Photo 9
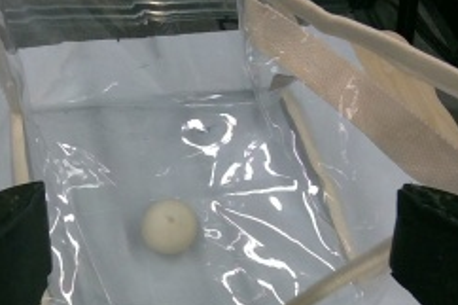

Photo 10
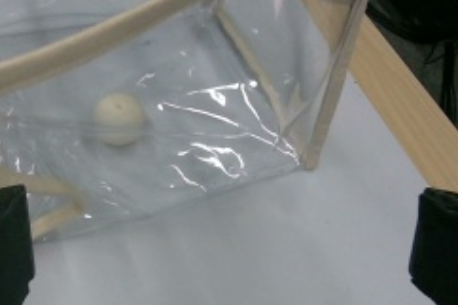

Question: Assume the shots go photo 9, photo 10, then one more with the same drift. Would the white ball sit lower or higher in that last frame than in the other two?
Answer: Higher

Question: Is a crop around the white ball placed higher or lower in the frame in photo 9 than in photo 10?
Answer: Lower

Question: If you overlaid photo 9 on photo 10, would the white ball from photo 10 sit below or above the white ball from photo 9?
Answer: Above

